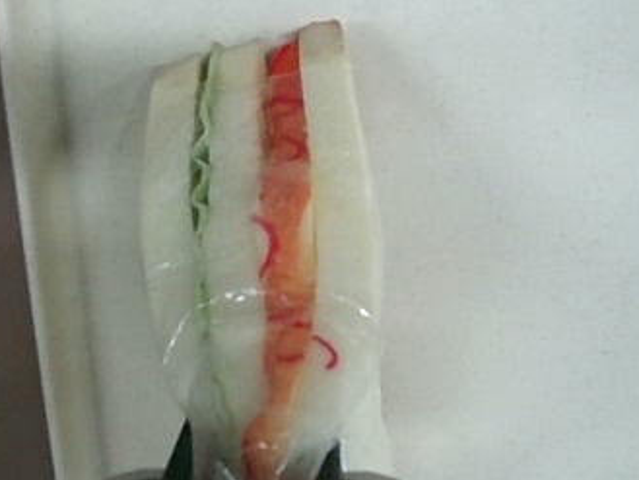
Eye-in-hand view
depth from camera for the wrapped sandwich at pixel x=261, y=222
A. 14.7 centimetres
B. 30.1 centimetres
A
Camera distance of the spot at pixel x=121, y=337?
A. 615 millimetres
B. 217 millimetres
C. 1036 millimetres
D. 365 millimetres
B
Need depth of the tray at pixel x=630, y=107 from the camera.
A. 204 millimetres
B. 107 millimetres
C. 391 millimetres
A
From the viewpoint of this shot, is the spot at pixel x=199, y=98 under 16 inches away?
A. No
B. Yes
B
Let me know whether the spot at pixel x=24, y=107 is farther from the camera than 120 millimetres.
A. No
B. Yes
B
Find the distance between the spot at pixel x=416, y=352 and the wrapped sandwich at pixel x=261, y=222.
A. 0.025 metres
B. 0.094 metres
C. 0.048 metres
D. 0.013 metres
B
